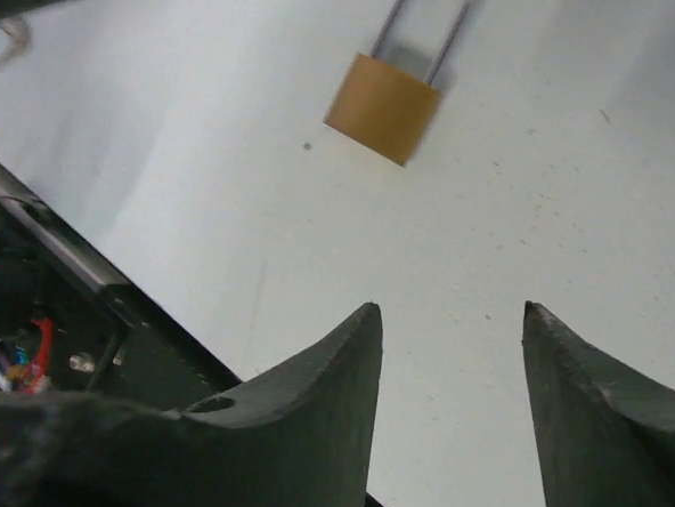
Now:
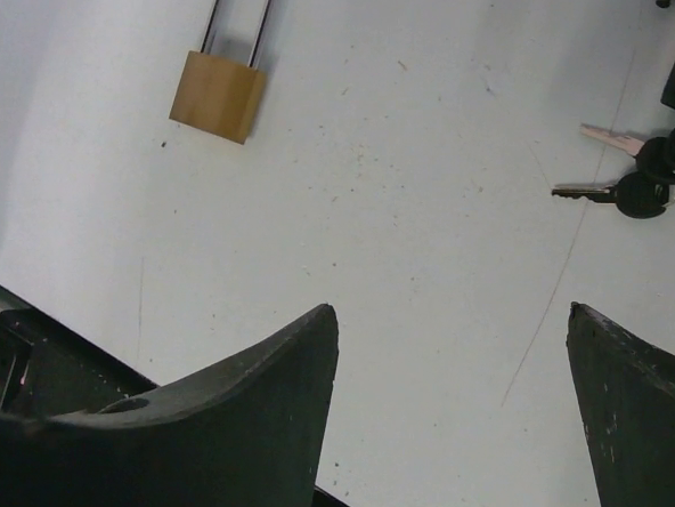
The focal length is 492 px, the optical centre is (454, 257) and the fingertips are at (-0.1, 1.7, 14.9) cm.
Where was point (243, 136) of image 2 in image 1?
[404, 157]
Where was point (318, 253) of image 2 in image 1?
[469, 301]
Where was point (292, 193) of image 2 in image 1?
[450, 230]
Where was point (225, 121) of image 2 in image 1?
[386, 137]
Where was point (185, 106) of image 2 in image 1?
[343, 112]
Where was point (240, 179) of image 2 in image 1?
[391, 203]
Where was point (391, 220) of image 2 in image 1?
[563, 285]
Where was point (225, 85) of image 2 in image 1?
[393, 97]
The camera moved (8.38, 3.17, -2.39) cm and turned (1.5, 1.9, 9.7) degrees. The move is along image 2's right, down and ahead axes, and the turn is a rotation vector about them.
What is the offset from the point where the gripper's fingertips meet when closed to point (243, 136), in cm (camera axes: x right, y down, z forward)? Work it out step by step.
In image 1: (404, 157)
Lens distortion: small
With the camera's turn undone = (404, 157) rotated by (-1.5, -1.9, -9.7) degrees = (373, 181)
Shift in x = 373 − 243 = 130 px
Pixels from centre = 373 − 454 = -81 px
Depth = (focal length × move right − pixels from centre × move ahead) ÷ shift = (492 × 8.38 − (-81) × (-2.39)) ÷ 130 = (4122.96 − 193.59) ÷ 130 = 3929.37 ÷ 130 = 30.2 cm
Right of the camera = (x − centre x) × depth ÷ focal length = (243 − 454) × 30.2 ÷ 492 = -13.0 cm
Down from the camera = (y − centre y) × depth ÷ focal length = (136 − 257) × 30.2 ÷ 492 = -7.4 cm
Offset = (right, down, depth) − fingertips = (-13.0, -7.4, 30.2) − (-0.1, 1.7, 14.9) = (-12.9, -9.1, 15.3) cm
Between the fingers? no
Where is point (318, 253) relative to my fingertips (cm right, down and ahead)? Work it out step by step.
In image 1: (469, 301)
Lens distortion: small
With the camera's turn undone = (469, 301) rotated by (-1.5, -1.9, -9.7) degrees = (461, 312)
Shift in x = 461 − 318 = 143 px
Pixels from centre = 461 − 454 = 7 px
Depth = (focal length × move right − pixels from centre × move ahead) ÷ shift = (492 × 8.38 − 7 × (-2.39)) ÷ 143 = (4122.96 − (-16.73)) ÷ 143 = 4139.69 ÷ 143 = 28.9 cm
Right of the camera = (x − centre x) × depth ÷ focal length = (318 − 454) × 28.9 ÷ 492 = -8.0 cm
Down from the camera = (y − centre y) × depth ÷ focal length = (253 − 257) × 28.9 ÷ 492 = -0.2 cm
Offset = (right, down, depth) − fingertips = (-8.0, -0.2, 28.9) − (-0.1, 1.7, 14.9) = (-7.9, -1.9, 14.0) cm
Between the fingers? no
